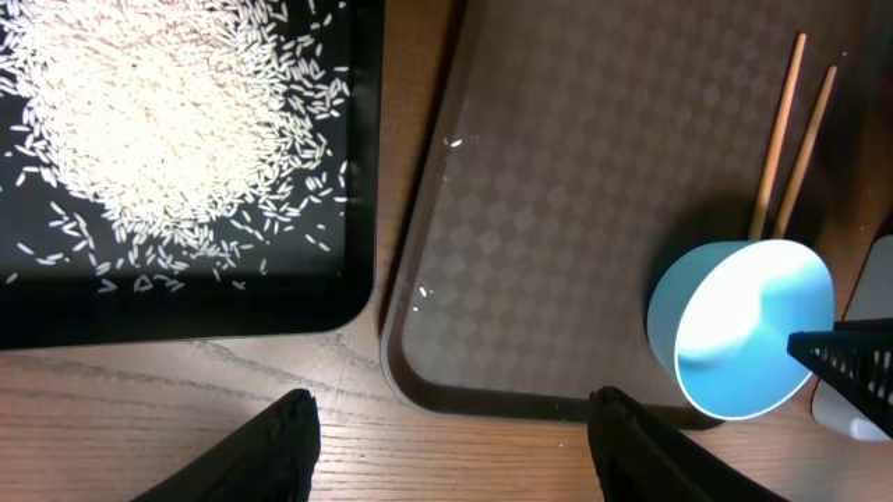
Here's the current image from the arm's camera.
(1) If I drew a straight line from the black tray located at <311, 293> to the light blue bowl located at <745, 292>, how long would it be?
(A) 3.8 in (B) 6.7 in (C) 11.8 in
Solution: C
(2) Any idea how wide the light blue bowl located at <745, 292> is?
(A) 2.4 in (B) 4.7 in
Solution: B
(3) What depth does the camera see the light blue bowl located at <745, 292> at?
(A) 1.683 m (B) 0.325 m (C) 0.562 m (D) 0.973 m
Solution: B
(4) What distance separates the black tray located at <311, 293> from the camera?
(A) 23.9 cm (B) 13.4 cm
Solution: A
